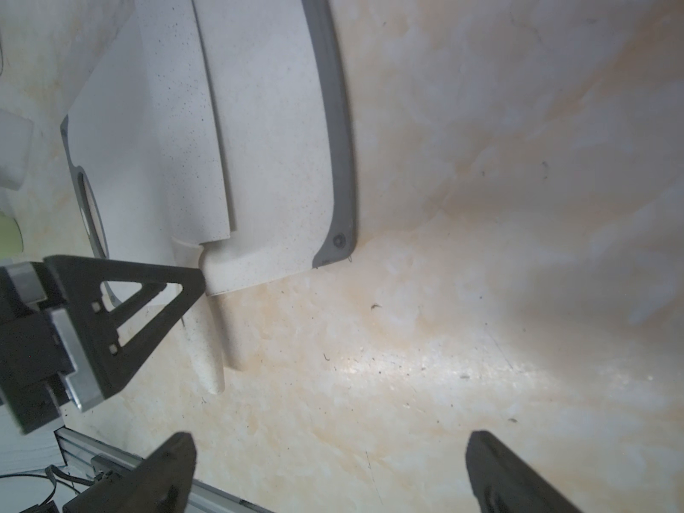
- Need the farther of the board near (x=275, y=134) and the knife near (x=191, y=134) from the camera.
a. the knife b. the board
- a. the knife
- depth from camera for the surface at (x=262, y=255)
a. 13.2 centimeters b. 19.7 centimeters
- b. 19.7 centimeters
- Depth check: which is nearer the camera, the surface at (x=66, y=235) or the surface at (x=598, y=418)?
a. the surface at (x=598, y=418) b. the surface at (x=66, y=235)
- a. the surface at (x=598, y=418)
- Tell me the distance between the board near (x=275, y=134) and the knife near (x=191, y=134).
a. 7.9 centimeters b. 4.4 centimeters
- a. 7.9 centimeters
